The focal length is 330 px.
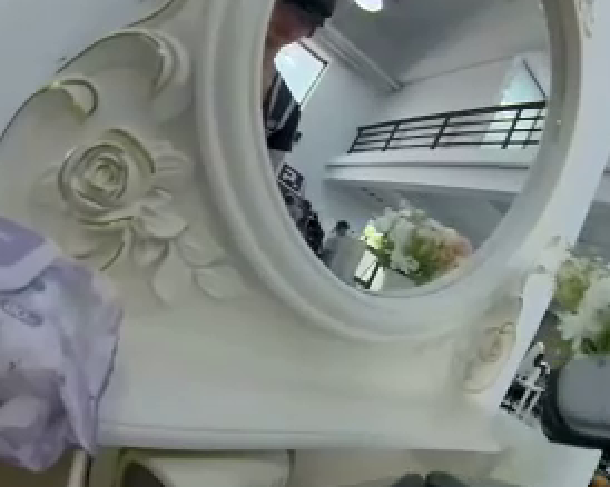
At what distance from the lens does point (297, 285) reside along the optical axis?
30.4 cm

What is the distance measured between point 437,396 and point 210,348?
314 mm

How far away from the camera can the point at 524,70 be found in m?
3.69

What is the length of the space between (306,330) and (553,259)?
42.7cm

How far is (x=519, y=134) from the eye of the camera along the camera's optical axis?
339.6cm

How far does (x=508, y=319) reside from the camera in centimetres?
44.4

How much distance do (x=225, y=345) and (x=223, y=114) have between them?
0.19 meters

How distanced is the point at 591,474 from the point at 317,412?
0.32 meters

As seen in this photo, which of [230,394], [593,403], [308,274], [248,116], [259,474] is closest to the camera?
[593,403]

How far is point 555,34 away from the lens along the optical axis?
1.370 feet

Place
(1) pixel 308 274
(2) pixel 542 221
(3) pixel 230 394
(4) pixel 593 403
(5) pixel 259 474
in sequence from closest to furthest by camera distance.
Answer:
(4) pixel 593 403 → (5) pixel 259 474 → (3) pixel 230 394 → (1) pixel 308 274 → (2) pixel 542 221

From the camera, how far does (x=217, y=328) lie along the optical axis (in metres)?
0.30

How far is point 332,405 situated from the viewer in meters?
0.27

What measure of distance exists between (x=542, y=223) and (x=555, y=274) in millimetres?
131

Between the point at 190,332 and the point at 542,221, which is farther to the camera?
the point at 542,221

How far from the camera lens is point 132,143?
9.67 inches

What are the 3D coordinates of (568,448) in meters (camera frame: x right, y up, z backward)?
(0.265, -0.217, -0.236)

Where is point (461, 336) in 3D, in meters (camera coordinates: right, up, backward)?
(0.213, -0.129, -0.417)

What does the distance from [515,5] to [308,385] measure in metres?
5.45

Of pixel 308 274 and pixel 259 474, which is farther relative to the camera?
pixel 308 274

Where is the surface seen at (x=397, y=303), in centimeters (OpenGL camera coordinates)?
(10.2, -6.7, -36.8)

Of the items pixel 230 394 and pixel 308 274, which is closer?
pixel 230 394

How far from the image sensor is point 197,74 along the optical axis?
25.1cm
